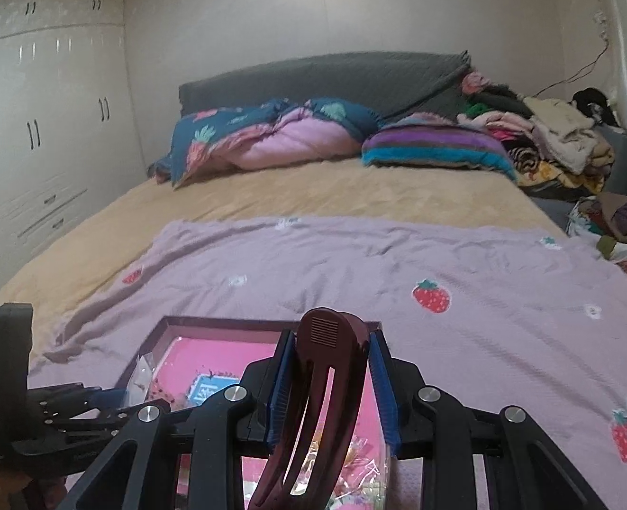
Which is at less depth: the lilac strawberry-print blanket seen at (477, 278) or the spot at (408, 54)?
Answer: The lilac strawberry-print blanket seen at (477, 278).
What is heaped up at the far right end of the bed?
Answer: A pile of clothes
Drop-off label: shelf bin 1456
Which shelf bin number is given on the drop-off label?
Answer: Shelf bin 1456
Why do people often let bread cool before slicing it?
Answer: Cooling lets the inside set, so the bread slices cleanly instead of turning gummy.
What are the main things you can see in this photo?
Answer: A bed with bedding and a pile of clothes, white cupboards, a box of small items, and a gripper holding a dark red clip.
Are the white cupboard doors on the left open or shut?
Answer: The white cupboard doors are shut.
